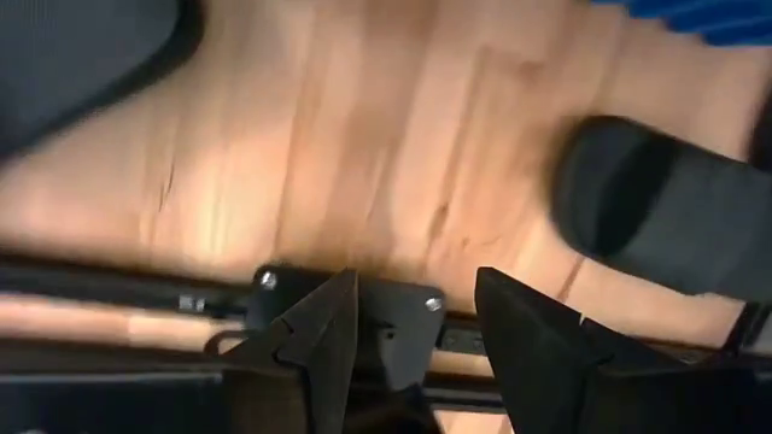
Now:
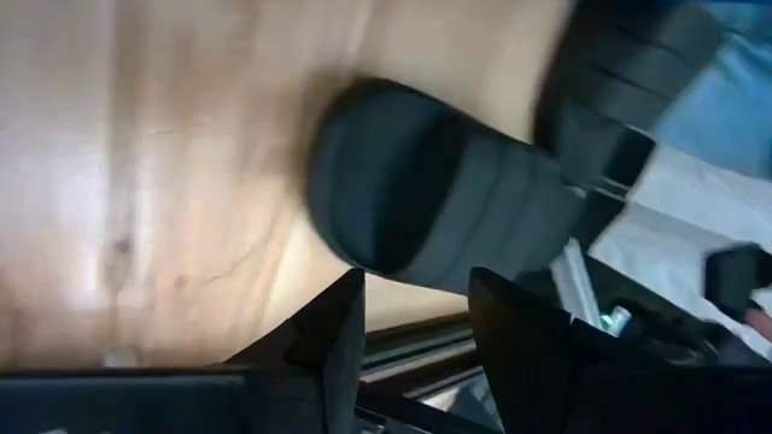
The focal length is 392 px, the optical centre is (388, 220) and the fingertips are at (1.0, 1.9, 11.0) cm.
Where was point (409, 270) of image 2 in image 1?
[621, 255]
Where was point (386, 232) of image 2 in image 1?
[607, 221]
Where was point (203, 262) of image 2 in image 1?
[480, 230]
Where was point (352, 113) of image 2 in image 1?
[586, 139]
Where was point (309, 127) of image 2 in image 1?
[556, 148]
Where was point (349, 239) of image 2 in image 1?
[580, 226]
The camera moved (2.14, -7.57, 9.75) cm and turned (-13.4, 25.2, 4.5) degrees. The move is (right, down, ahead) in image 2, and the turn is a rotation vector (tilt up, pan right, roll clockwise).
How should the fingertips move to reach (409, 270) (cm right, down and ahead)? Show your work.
Same point in image 1: (621, 255)
Lens distortion: small
Corrected for the turn = (621, 255) rotated by (13.4, -25.2, -4.5) degrees = (425, 153)
Disparity in y = 153 − 270 = -117 px
Pixels from centre = 153 − 220 = -67 px
Depth = (focal length × move down − pixels from centre × move ahead) ÷ disparity = (392 × (-7.57) − (-67) × 9.75) ÷ (-117) = (-2967.44 − (-653.25)) ÷ (-117) = -2314.19 ÷ (-117) = 19.8 cm
Right of the camera = (x − centre x) × depth ÷ focal length = (409 − 388) × 19.8 ÷ 392 = 1.1 cm
Down from the camera = (y − centre y) × depth ÷ focal length = (270 − 220) × 19.8 ÷ 392 = 2.5 cm
Offset = (right, down, depth) − fingertips = (1.1, 2.5, 19.8) − (1.0, 1.9, 11.0) = (0.1, 0.6, 8.8) cm
Would closing now pinch that exact spot? no
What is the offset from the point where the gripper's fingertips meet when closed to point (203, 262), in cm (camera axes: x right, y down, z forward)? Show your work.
Same point in image 1: (480, 230)
Lens distortion: small
Corrected for the turn = (480, 230) rotated by (13.4, -25.2, -4.5) degrees = (301, 135)
Disparity in y = 135 − 262 = -127 px
Pixels from centre = 135 − 220 = -85 px
Depth = (focal length × move down − pixels from centre × move ahead) ÷ disparity = (392 × (-7.57) − (-85) × 9.75) ÷ (-127) = (-2967.44 − (-828.75)) ÷ (-127) = -2138.69 ÷ (-127) = 16.8 cm
Right of the camera = (x − centre x) × depth ÷ focal length = (203 − 388) × 16.8 ÷ 392 = -7.9 cm
Down from the camera = (y − centre y) × depth ÷ focal length = (262 − 220) × 16.8 ÷ 392 = 1.8 cm
Offset = (right, down, depth) − fingertips = (-7.9, 1.8, 16.8) − (1.0, 1.9, 11.0) = (-8.9, -0.1, 5.8) cm
Would closing now pinch that exact spot? no
